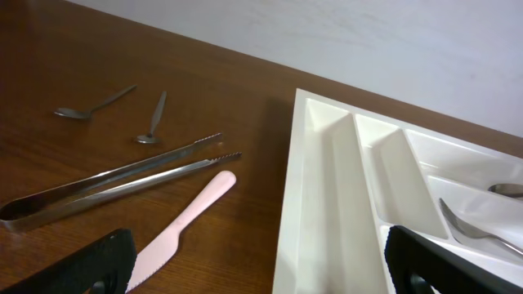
finger alignment to the pink knife at column 157, row 253 - 0.088m left, then 0.107m down
distance, fingertips to the spoon at column 68, row 113 - 0.335m
the fork at column 463, row 227 along-axis offset from the jaw tips - 0.190m
the fork at column 463, row 227 lateral offset from the jaws - 0.261m right
fingertips to the pink knife at column 157, row 253 along approach axis - 0.090m
